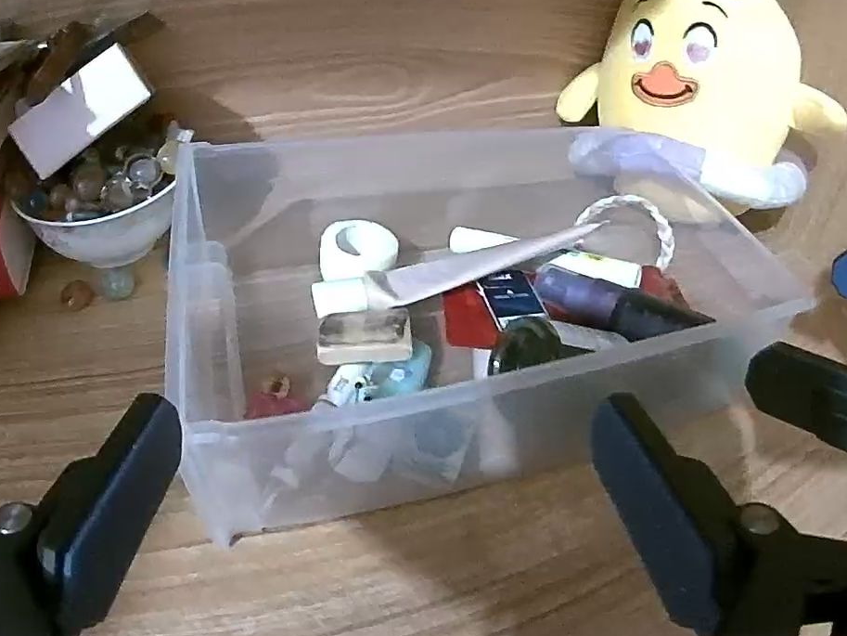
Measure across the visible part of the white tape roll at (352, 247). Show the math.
Real size ≈ 4.0 cm
Edge pixels: (320, 252), (398, 243)
Size in the image = √((398 − 320)² + (252 − 243)²) = 79 px
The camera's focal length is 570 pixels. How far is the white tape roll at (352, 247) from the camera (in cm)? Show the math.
Depth = focal length × real size ÷ size in the image = 570 × 4.0 ÷ 79 = 28.9 cm
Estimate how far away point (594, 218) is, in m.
0.356
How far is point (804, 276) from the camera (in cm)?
33.6
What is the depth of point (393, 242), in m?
0.290
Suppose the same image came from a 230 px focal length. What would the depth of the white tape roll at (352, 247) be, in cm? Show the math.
Depth = focal length × real size ÷ size in the image = 230 × 4.0 ÷ 79 = 11.6 cm
